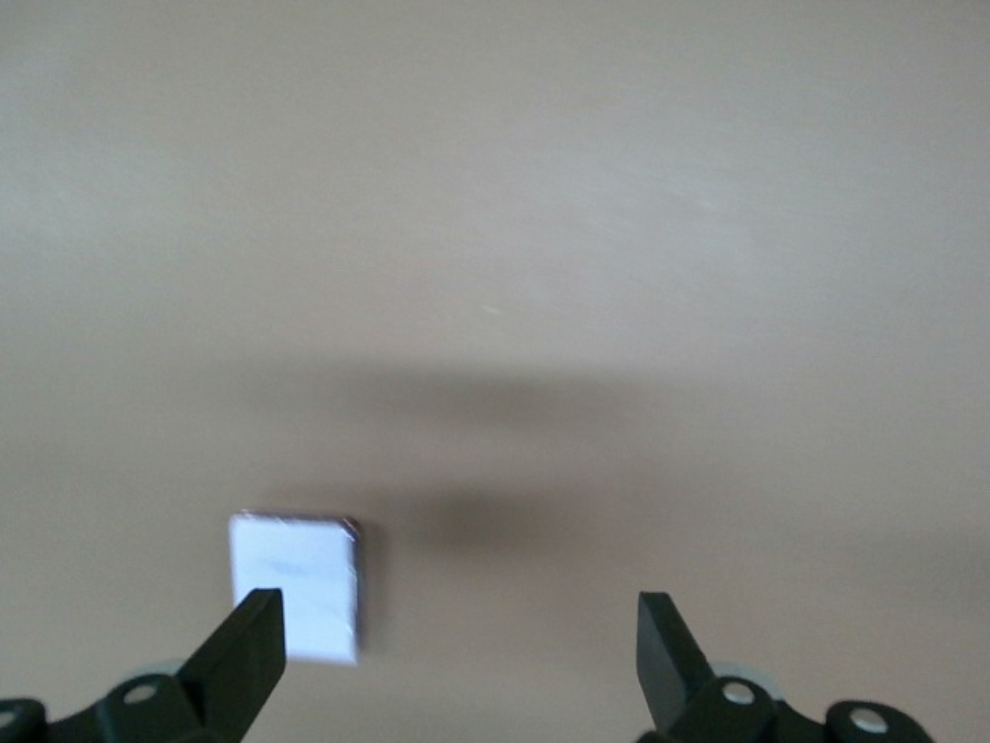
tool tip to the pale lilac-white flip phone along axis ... 187 millimetres
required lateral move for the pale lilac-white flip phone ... Left
